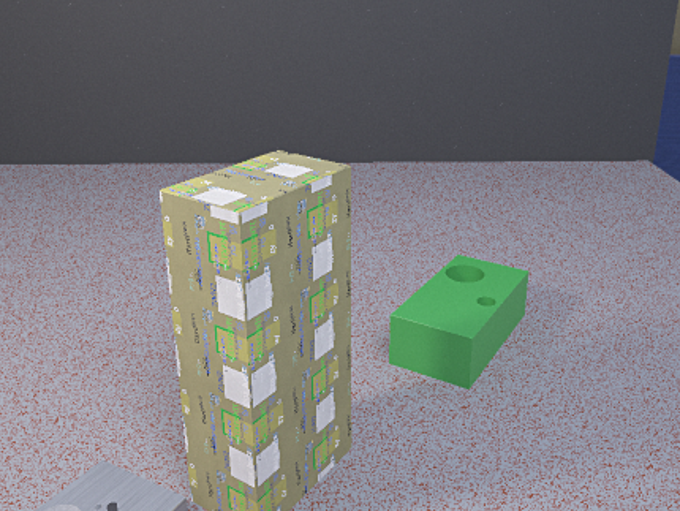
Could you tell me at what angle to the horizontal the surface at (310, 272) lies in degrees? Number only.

90

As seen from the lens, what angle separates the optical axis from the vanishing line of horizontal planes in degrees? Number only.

25

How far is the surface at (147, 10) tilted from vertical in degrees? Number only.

0

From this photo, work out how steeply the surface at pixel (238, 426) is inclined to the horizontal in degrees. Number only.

90

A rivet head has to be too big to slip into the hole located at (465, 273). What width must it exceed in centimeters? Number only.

4.5

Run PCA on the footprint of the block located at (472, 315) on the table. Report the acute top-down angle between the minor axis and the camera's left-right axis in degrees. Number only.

33

